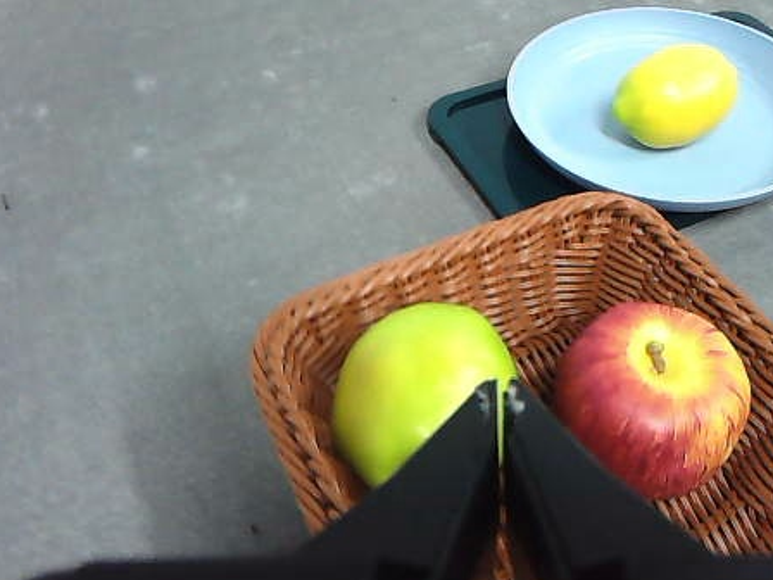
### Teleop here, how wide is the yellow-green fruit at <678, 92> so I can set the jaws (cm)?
7.3 centimeters.

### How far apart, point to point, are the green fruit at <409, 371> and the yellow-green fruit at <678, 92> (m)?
0.266 meters.

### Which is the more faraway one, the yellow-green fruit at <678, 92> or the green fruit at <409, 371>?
The yellow-green fruit.

